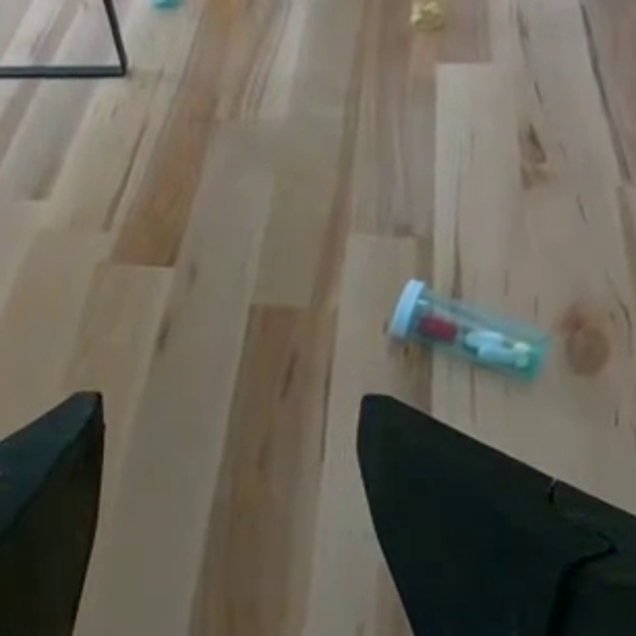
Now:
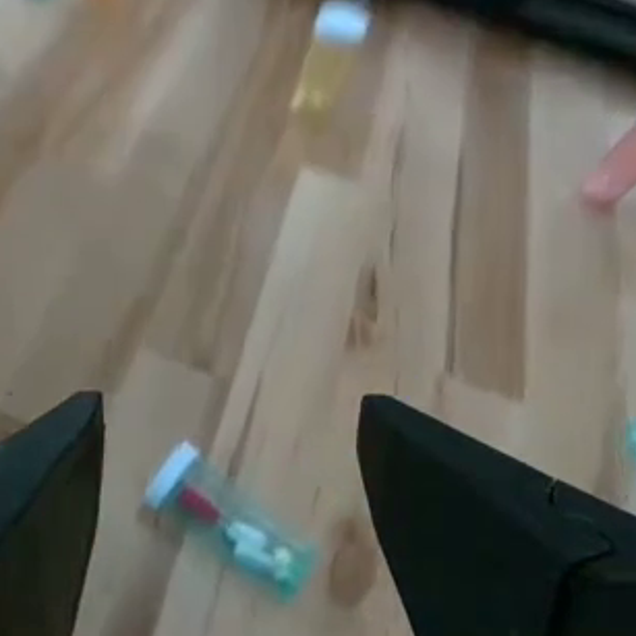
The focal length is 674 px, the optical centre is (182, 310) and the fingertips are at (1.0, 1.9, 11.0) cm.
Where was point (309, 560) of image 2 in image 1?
[545, 346]
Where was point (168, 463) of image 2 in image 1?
[403, 296]
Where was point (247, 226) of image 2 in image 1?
[405, 123]
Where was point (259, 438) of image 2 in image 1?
[471, 272]
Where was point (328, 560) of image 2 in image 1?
[562, 344]
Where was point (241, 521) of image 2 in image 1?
[478, 327]
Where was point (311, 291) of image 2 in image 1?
[478, 155]
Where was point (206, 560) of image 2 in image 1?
[457, 363]
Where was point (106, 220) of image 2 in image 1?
[288, 151]
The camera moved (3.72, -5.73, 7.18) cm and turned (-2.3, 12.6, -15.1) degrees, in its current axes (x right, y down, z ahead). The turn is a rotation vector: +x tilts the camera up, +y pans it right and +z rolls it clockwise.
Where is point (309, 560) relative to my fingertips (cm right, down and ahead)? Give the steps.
Same point in image 1: (545, 346)
Lens distortion: small
Without the rotation = (545, 346) rotated by (2.3, -12.6, 15.1) degrees = (356, 384)
Shift in y = 384 - 560 = -176 px
Pixels from centre = 384 - 310 = 74 px
Depth = (focal length × move down - pixels from centre × move ahead) / shift = (674 × (-5.73) - 74 × 7.18) / (-176) = (-3862.02 - 531.32) / (-176) = -4393.34 / (-176) = 25.0 cm
Right of the camera = (x - centre x) × depth / focal length = (309 - 182) × 25.0 / 674 = 4.7 cm
Down from the camera = (y - centre y) × depth / focal length = (560 - 310) × 25.0 / 674 = 9.3 cm
From the fingertips = (right, down, depth) - fingertips = (4.7, 9.3, 25.0) - (1.0, 1.9, 11.0) = (3.7, 7.4, 14.0) cm
Between the fingers? no
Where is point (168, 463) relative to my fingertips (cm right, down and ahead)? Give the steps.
Same point in image 1: (403, 296)
Lens distortion: small
Without the rotation = (403, 296) rotated by (2.3, -12.6, 15.1) degrees = (249, 307)
Shift in y = 307 - 463 = -156 px
Pixels from centre = 307 - 310 = -3 px
Depth = (focal length × move down - pixels from centre × move ahead) / shift = (674 × (-5.73) - (-3) × 7.18) / (-156) = (-3862.02 - (-21.54)) / (-156) = -3840.48 / (-156) = 24.6 cm
Right of the camera = (x - centre x) × depth / focal length = (168 - 182) × 24.6 / 674 = -0.5 cm
Down from the camera = (y - centre y) × depth / focal length = (463 - 310) × 24.6 / 674 = 5.6 cm
From the fingertips = (right, down, depth) - fingertips = (-0.5, 5.6, 24.6) - (1.0, 1.9, 11.0) = (-1.5, 3.7, 13.6) cm
Between the fingers? no
